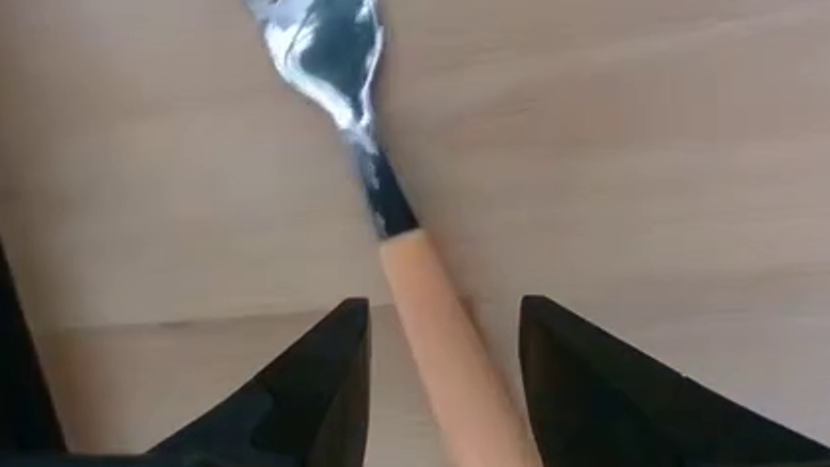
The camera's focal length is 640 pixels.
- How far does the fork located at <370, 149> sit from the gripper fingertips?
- 38 millimeters
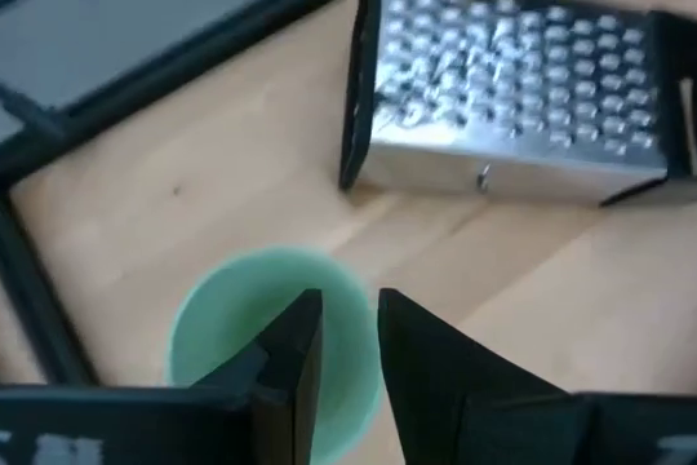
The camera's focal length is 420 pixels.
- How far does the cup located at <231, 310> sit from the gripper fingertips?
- 77 millimeters
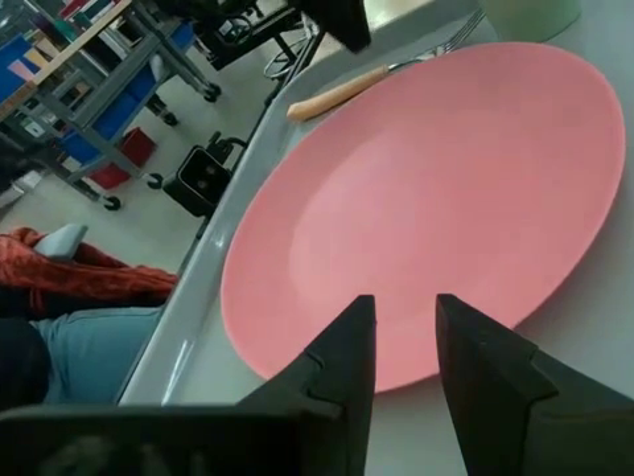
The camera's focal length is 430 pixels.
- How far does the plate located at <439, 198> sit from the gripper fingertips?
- 143 millimeters
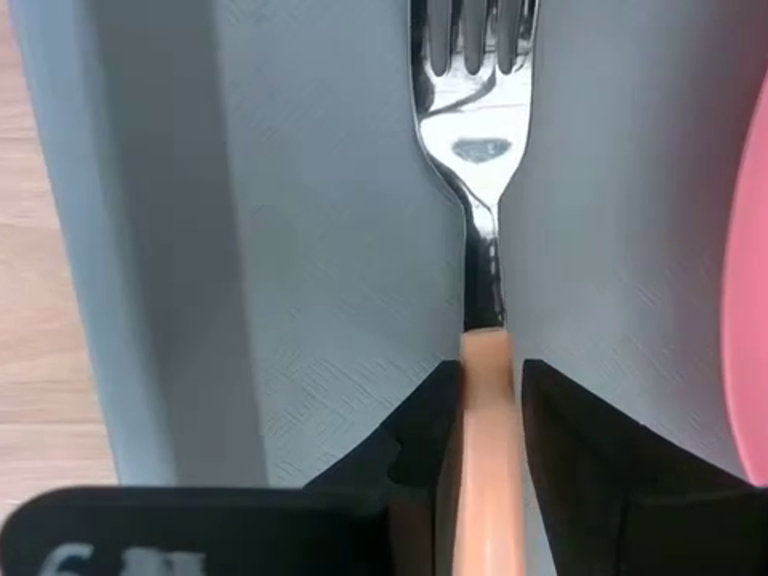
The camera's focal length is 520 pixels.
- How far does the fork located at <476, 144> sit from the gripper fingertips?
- 49 millimeters
